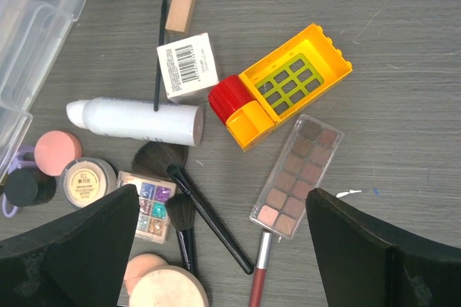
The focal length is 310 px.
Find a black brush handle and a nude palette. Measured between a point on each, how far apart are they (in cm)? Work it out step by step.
Black brush handle: at (177, 174), depth ≈ 34.9 cm
Nude palette: at (313, 141), depth ≈ 33.0 cm
Gap across the image ≈ 15.4 cm
Depth gap = 34.9 − 33.0 = 1.9 cm
Distance = √(gap across the image² + depth gap²) = √(15.4² + 1.9²) = 15.5 cm
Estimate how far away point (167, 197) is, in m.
0.354
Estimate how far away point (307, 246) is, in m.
0.336
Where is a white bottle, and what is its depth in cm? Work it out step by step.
Pixel: (115, 118)
Edges: (133, 137), (136, 101)
Span in pixels = √((136 − 133)² + (137 − 101)²) = 36 px
Physical span ≈ 4.0 cm
Depth = focal length × physical span / span in pixels = 310 × 4.0 / 36 = 34.4 cm
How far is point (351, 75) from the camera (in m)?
0.337
